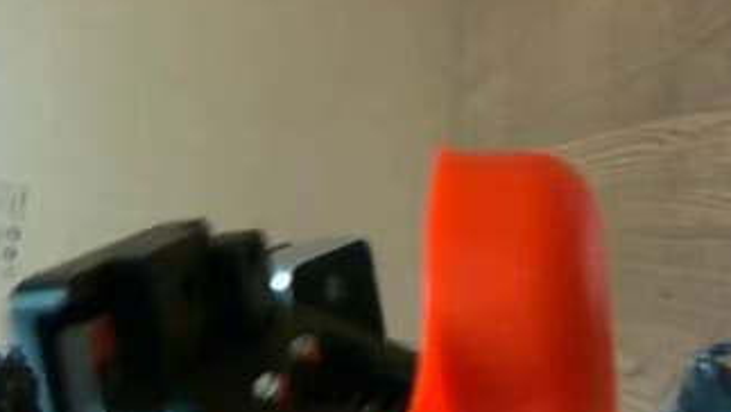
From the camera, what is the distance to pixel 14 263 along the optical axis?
0.802 m

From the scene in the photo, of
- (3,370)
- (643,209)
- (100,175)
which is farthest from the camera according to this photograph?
(100,175)

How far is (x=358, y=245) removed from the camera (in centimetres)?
24.7

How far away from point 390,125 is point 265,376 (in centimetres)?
80.2

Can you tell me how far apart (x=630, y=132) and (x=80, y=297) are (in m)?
0.468

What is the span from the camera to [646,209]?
0.507 metres

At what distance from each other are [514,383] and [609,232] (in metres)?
0.461

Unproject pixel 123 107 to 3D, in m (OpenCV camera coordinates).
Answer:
(-0.281, -0.115, 0.846)

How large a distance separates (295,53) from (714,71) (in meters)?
0.562

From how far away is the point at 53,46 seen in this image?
2.729ft

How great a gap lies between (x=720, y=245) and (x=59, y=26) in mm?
730

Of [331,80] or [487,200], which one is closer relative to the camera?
[487,200]

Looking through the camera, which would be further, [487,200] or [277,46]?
[277,46]

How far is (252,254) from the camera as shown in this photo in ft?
0.594

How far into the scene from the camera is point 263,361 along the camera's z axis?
15.6cm

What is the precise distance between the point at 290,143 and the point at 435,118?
19.5 cm

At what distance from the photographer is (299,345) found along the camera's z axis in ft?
0.548

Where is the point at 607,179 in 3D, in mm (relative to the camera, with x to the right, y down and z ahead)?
(183, -20, 558)

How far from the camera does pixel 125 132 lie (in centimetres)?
84.6

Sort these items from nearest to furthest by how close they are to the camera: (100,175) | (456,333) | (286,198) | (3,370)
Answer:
(3,370)
(456,333)
(100,175)
(286,198)

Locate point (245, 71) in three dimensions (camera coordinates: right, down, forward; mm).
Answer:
(-146, -165, 885)

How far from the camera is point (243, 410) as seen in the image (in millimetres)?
134

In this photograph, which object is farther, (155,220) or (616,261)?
(155,220)
